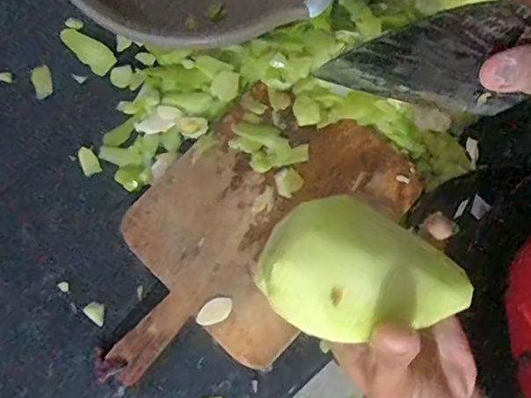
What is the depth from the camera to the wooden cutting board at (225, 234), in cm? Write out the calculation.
Opposite edges: (352, 120), (124, 386)
Actual size across the view: about 39.8 cm
Size in the image = sqrt((352 - 124)^2 + (386 - 120)^2) = 350 px
Focal length: about 540 px
Depth = focal length * actual size / size in the image = 540 * 39.8 / 350 = 61.4 cm
